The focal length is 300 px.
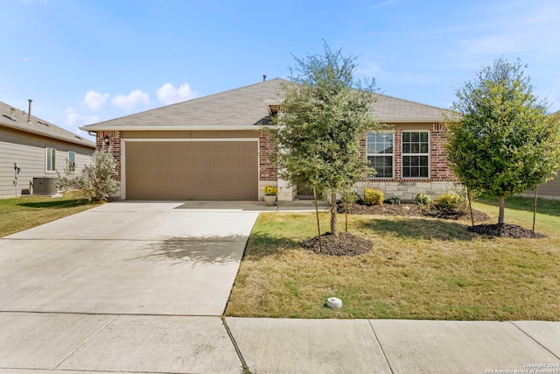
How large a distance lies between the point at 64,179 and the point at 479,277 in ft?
42.4

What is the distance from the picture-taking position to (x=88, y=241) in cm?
672

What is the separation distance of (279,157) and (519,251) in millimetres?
5052

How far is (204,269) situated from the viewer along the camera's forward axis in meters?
5.19

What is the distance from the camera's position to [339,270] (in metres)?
5.09

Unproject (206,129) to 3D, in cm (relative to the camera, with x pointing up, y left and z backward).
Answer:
(230, 295, -1213)

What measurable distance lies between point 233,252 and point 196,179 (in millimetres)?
7251

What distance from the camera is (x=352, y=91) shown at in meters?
6.32

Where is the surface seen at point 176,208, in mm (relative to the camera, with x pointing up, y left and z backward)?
(-745, 3533, -10359)

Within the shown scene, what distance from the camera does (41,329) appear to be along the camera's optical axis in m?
3.34

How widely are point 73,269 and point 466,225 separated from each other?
891cm

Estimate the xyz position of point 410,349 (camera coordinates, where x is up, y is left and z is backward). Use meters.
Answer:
(-1.58, -1.27, -2.96)

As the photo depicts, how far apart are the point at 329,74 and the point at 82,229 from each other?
23.1 ft

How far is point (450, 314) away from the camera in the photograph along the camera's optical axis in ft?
12.2

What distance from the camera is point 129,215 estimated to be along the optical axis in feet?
30.7

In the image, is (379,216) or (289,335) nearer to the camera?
(289,335)

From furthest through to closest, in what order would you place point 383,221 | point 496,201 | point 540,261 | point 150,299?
point 496,201 > point 383,221 > point 540,261 > point 150,299

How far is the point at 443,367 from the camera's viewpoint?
2.68m

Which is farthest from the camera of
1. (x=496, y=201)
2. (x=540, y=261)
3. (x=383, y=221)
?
(x=496, y=201)

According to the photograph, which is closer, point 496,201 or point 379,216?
point 379,216

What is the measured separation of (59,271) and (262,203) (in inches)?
285

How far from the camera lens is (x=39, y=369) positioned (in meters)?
2.65

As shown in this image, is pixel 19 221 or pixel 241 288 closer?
pixel 241 288
